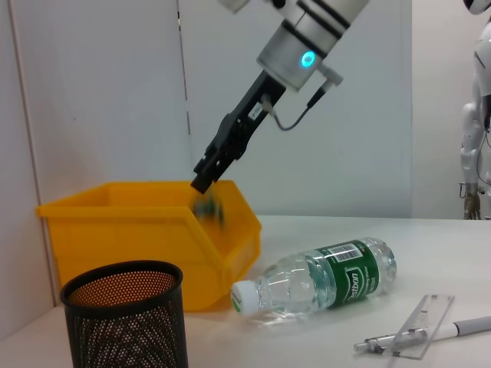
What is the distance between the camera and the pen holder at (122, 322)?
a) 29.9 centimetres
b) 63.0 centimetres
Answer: a
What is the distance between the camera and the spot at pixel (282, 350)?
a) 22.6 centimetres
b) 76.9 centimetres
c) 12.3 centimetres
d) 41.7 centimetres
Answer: d
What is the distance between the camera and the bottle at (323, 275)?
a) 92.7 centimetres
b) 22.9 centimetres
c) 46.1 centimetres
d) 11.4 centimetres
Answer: c
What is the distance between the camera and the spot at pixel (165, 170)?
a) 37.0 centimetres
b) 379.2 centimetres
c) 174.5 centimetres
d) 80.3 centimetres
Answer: d
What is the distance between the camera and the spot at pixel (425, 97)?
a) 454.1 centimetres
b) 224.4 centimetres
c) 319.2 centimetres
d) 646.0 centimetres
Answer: b
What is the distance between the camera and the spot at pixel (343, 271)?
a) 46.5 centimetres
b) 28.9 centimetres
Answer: a
